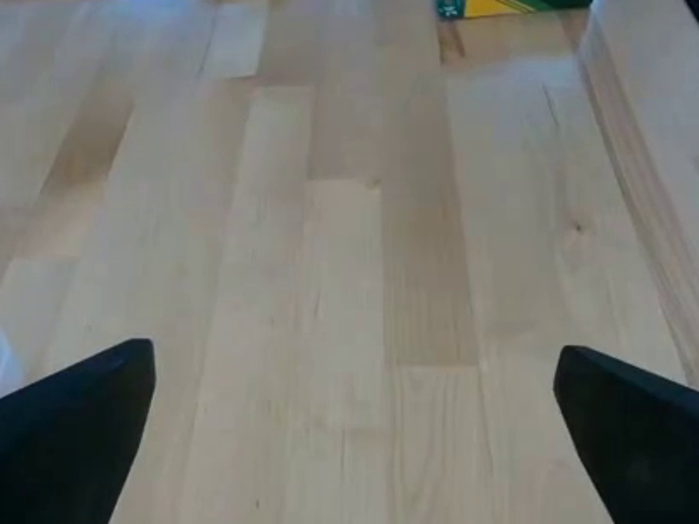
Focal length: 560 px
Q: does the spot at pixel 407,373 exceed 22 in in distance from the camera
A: Nope
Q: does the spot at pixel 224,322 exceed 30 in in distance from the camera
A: Nope
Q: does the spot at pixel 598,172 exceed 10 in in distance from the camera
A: Yep
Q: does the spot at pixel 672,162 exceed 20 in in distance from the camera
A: Nope
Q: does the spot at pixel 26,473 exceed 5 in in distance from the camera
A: Nope
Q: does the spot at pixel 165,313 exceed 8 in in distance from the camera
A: Yep
